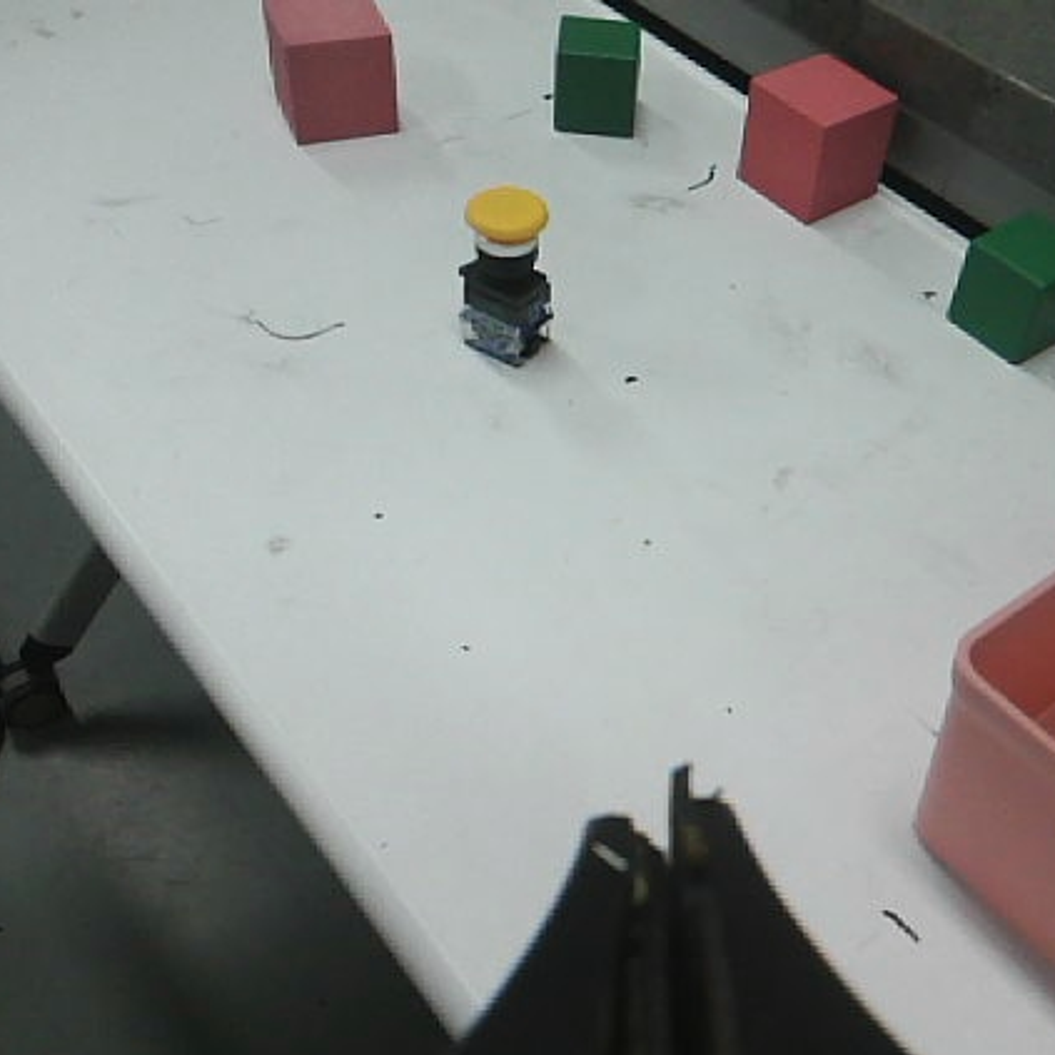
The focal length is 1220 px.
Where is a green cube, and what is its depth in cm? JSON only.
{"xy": [1028, 273], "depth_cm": 60.0}
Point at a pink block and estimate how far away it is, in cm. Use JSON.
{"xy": [816, 135], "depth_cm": 66.0}
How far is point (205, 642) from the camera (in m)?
0.48
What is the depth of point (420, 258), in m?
0.65
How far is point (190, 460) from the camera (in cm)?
53.7
